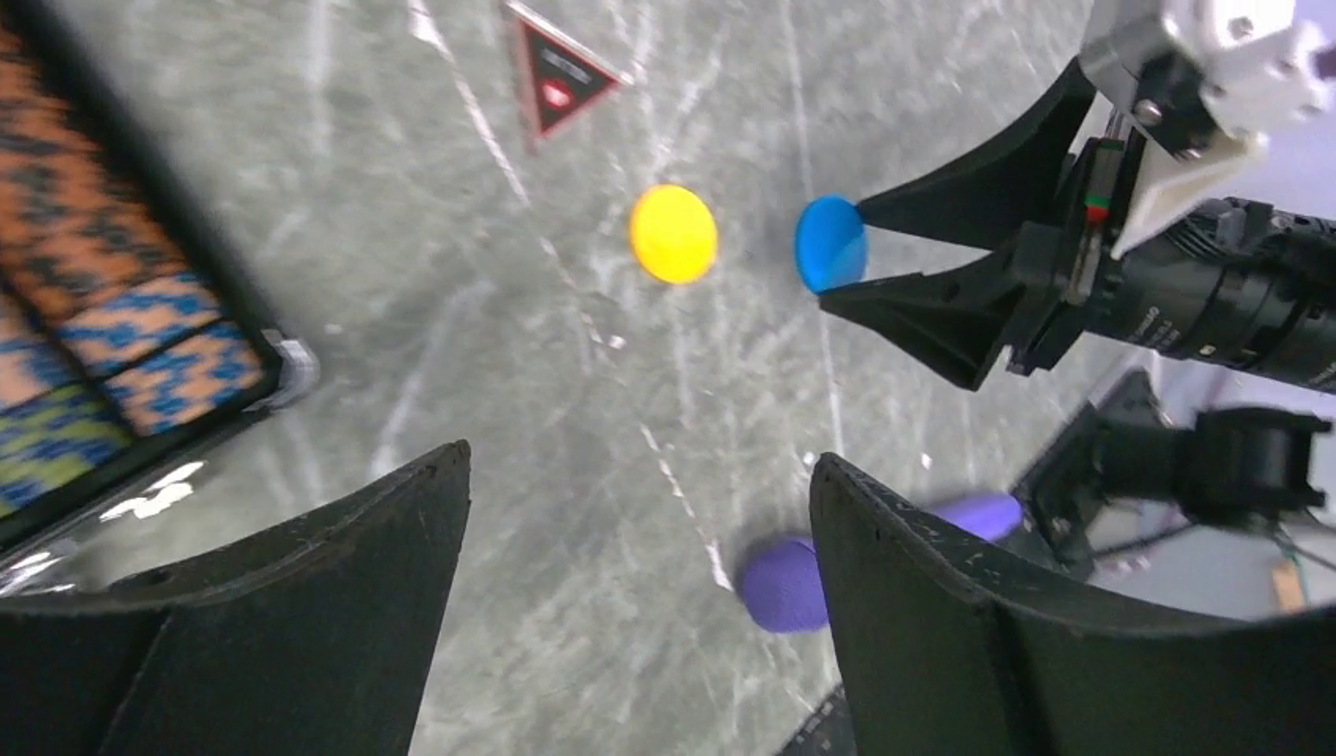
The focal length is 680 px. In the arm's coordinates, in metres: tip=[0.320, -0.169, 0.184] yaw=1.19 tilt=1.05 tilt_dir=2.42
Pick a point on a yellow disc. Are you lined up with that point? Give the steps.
Yellow disc: at (675, 235)
Spot straight below the gripper: (453, 444)
Error right in the image: about 0.106 m
Error up in the image: about 0.107 m
Image right, in the arm's axes = (cos(yaw), sin(yaw)) = (cos(1.19), sin(1.19)) = (0.372, 0.928)
Image up, in the arm's axes = (-sin(yaw), cos(yaw)) = (-0.928, 0.372)
Move = error right * image right + error up * image up = 0.106 * (0.372, 0.928) + 0.107 * (-0.928, 0.372) = (-0.060, 0.138) m
Goal = tip + move = (0.320, -0.169) + (-0.060, 0.138) = (0.260, -0.031) m
Length of the move = sqrt((-0.060)^2 + 0.138^2) = 0.150 m
Lined up (within 0.02 m)? 0.150 >= 0.02, so no
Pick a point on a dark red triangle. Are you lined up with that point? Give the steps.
Dark red triangle: at (567, 79)
Spot straight below the gripper: (453, 444)
Error right in the image: about 0.044 m
Error up in the image: about 0.173 m
Image right, in the arm's axes = (cos(yaw), sin(yaw)) = (cos(1.19), sin(1.19)) = (0.372, 0.928)
Image up, in the arm's axes = (-sin(yaw), cos(yaw)) = (-0.928, 0.372)
Move = error right * image right + error up * image up = 0.044 * (0.372, 0.928) + 0.173 * (-0.928, 0.372) = (-0.144, 0.105) m
Goal = tip + move = (0.320, -0.169) + (-0.144, 0.105) = (0.176, -0.064) m
Length of the move = sqrt((-0.144)^2 + 0.105^2) = 0.178 m
Lined up (within 0.02 m)? 0.178 >= 0.02, so no
